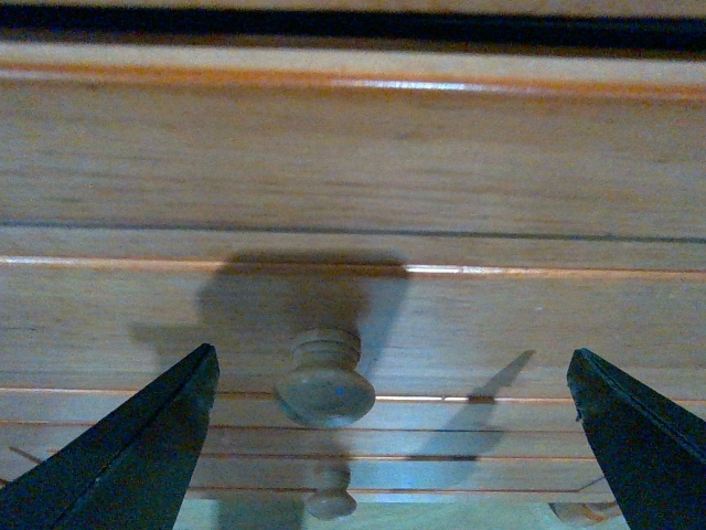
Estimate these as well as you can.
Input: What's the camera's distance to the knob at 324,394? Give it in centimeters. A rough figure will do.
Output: The depth is 10cm.
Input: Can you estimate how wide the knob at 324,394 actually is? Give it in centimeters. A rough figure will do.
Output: About 2cm.
